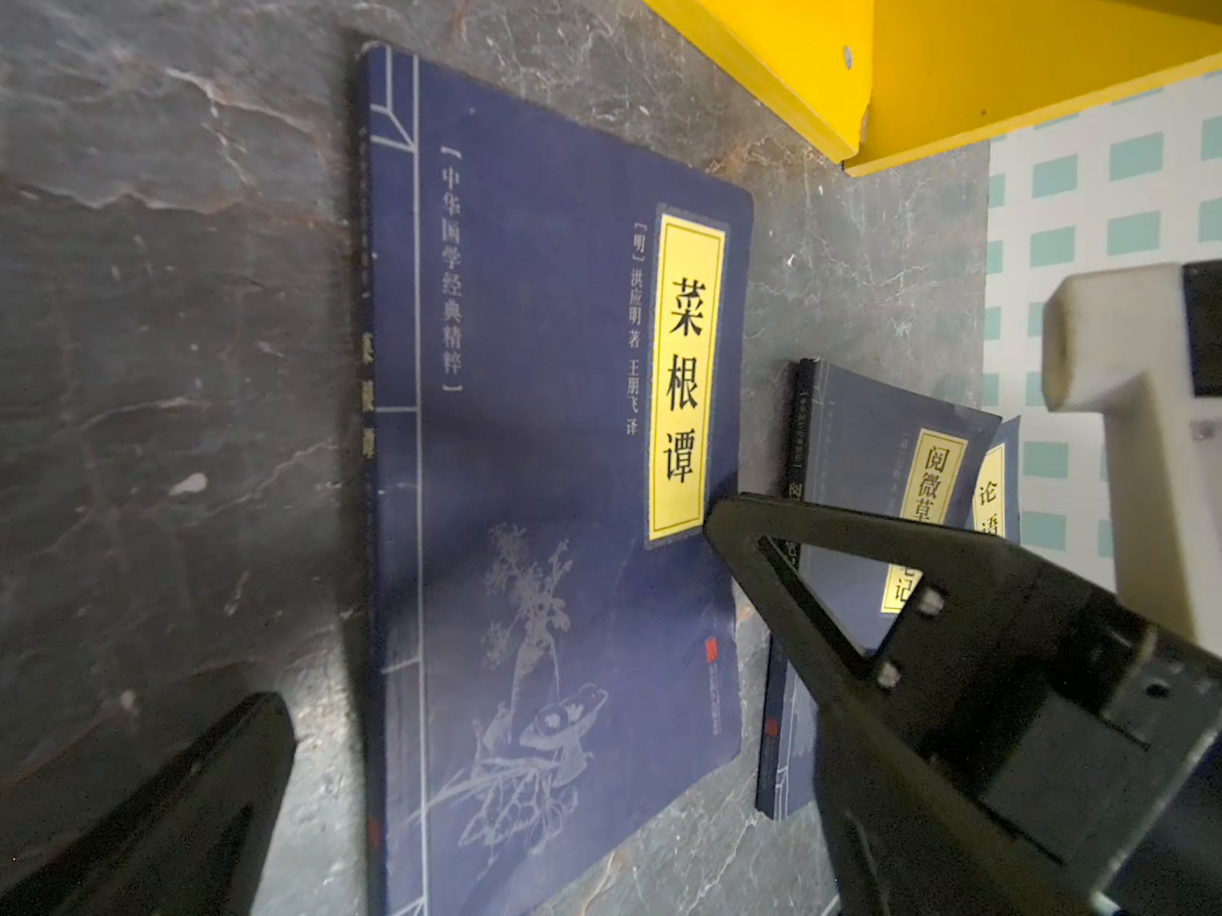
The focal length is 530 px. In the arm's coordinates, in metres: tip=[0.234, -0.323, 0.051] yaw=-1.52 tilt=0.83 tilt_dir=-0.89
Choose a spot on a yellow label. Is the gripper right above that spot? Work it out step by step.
Yellow label: at (689, 280)
Spot straight below the gripper: (443, 664)
Offset right in the picture ~ 0.084 m
Offset up in the picture ~ 0.091 m
Picture right, in the arm's axes = (cos(yaw), sin(yaw)) = (cos(-1.52), sin(-1.52)) = (0.051, -0.999)
Picture up, in the arm's axes = (-sin(yaw), cos(yaw)) = (0.999, 0.051)
Move = offset right * picture right + offset up * picture up = 0.084 * (0.051, -0.999) + 0.091 * (0.999, 0.051) = (0.095, -0.079) m
Target = tip + move = (0.234, -0.323) + (0.095, -0.079) = (0.329, -0.402) m
Length of the move = sqrt(0.095**2 + (-0.079)**2) = 0.124 m
Lined up (within 0.02 m)? 0.124 >= 0.02, so no
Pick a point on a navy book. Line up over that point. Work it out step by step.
Navy book: at (555, 256)
Spot straight below the gripper: (443, 664)
Offset right in the picture ~ 0.031 m
Offset up in the picture ~ 0.089 m
Picture right, in the arm's axes = (cos(yaw), sin(yaw)) = (cos(-1.52), sin(-1.52)) = (0.051, -0.999)
Picture up, in the arm's axes = (-sin(yaw), cos(yaw)) = (0.999, 0.051)
Move = offset right * picture right + offset up * picture up = 0.031 * (0.051, -0.999) + 0.089 * (0.999, 0.051) = (0.090, -0.026) m
Target = tip + move = (0.234, -0.323) + (0.090, -0.026) = (0.324, -0.349) m
Length of the move = sqrt(0.090**2 + (-0.026)**2) = 0.094 m
Already lined up (within 0.02 m)? 0.094 >= 0.02, so no
